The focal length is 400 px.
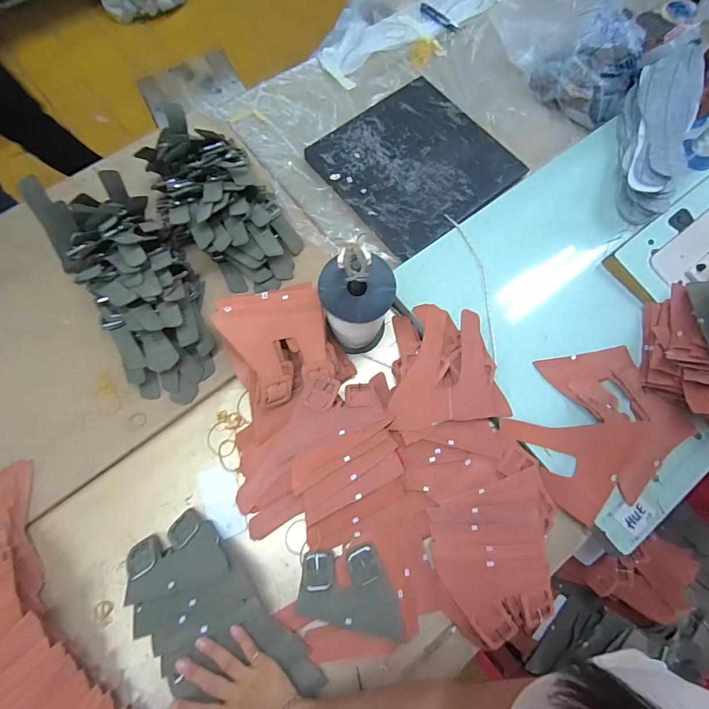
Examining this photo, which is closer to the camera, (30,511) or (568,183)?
(30,511)

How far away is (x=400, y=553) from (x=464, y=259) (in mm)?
471

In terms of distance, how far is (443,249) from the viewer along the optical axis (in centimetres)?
68.3

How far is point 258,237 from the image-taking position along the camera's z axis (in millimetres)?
652

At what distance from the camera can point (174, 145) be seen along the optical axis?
23.52 inches

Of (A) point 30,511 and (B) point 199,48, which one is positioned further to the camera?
(B) point 199,48

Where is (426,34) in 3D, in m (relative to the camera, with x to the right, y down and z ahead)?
(0.157, -0.697, 0.867)

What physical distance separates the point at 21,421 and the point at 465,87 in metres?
1.010

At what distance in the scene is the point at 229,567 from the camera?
51.2 centimetres

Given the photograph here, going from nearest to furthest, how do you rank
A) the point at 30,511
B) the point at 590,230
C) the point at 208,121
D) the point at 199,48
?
the point at 30,511
the point at 590,230
the point at 208,121
the point at 199,48

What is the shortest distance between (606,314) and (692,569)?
52.3 centimetres

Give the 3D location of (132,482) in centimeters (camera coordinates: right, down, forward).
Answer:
(-34.0, 19.5, 60.9)

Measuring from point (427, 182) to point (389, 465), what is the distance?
0.509m

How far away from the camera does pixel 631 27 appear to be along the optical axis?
29.40 inches

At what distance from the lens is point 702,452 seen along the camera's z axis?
1.933ft

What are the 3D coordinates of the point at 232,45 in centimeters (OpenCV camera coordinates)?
(-54.7, -139.4, 179.3)

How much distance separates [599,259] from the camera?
678mm

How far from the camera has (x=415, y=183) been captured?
2.402ft

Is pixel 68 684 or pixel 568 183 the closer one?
pixel 68 684

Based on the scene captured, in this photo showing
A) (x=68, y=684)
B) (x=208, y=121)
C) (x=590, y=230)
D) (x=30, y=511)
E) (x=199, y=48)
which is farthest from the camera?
(x=199, y=48)

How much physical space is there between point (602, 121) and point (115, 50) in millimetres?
2131

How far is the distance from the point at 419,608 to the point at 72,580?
0.488m

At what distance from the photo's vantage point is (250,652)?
500 millimetres
